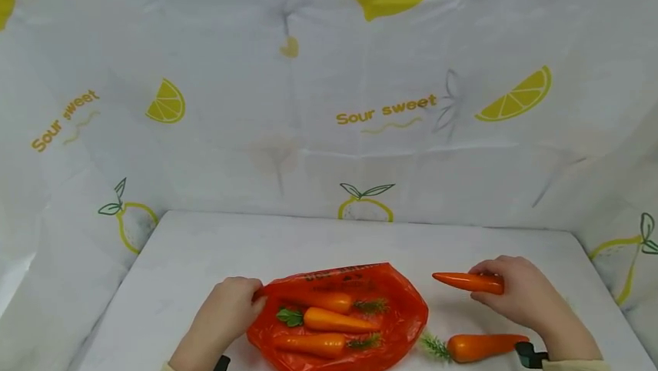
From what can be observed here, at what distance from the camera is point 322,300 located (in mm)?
693

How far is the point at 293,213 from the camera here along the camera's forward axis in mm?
891

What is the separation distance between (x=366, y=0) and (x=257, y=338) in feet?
1.96

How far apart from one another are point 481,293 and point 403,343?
155 millimetres

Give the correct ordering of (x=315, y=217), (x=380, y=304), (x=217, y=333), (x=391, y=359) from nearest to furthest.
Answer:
(x=217, y=333) < (x=391, y=359) < (x=380, y=304) < (x=315, y=217)

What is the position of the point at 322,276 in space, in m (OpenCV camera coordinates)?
(-0.013, 0.178, 0.634)

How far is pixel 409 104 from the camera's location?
2.026ft

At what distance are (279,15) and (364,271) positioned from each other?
493 millimetres

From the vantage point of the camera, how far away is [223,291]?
0.55 m

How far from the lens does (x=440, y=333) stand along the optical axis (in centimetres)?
67.9

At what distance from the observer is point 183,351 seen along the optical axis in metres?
0.48

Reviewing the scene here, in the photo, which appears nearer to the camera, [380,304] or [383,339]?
[383,339]

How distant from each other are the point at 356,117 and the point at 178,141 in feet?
1.21

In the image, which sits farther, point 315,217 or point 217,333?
point 315,217

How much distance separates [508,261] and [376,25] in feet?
1.49

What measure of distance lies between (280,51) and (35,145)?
1.495ft

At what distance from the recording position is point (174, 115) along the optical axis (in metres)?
0.66

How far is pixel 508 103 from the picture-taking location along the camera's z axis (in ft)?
2.08

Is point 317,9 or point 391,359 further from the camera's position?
point 391,359

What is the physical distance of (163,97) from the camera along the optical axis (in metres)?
0.63

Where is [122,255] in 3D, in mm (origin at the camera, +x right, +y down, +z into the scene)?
(-462, 174, 770)

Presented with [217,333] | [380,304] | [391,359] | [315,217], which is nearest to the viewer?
[217,333]

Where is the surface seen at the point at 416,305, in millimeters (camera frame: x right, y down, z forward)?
(148, 228, 632)
